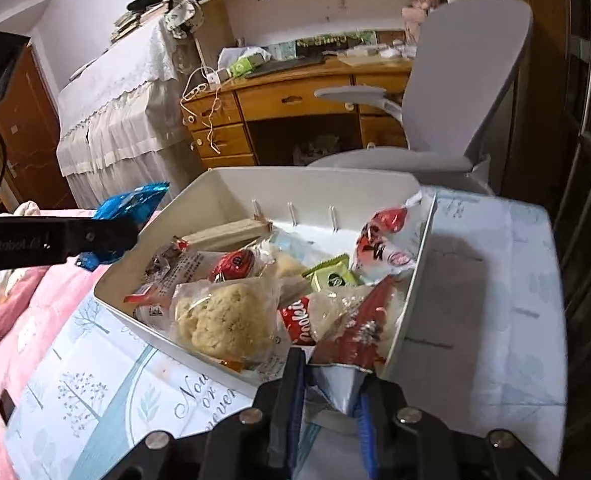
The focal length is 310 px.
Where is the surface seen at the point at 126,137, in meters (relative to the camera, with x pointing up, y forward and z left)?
(0.584, 1.459, 0.937)

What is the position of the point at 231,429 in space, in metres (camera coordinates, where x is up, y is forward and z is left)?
(-0.048, 0.068, 0.018)

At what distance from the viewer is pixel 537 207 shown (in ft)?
1.127

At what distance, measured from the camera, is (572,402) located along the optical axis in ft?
0.989

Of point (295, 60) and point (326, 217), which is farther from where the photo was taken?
point (295, 60)

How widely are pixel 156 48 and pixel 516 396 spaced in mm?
1773

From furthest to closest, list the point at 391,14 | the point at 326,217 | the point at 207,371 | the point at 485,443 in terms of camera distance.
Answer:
the point at 391,14, the point at 326,217, the point at 207,371, the point at 485,443

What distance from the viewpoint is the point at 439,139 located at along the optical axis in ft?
2.098

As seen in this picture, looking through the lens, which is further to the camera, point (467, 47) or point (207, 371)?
point (467, 47)

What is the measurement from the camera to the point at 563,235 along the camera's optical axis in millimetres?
492

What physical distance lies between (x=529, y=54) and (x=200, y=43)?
1.450 meters

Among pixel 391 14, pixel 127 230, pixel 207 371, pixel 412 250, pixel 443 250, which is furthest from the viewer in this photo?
pixel 391 14

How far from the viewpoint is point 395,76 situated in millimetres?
869

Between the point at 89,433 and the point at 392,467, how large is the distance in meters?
0.370

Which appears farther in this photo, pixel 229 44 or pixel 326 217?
pixel 229 44

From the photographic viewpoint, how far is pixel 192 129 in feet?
4.505

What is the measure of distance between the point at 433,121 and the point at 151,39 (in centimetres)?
139.9

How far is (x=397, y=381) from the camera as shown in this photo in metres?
0.230

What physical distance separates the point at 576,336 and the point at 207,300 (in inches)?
23.55

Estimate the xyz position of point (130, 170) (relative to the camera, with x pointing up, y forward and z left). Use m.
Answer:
(0.432, 1.614, 0.974)

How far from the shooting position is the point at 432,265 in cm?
31.6

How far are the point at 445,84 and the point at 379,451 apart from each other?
0.762 metres

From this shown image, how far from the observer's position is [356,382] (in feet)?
0.293
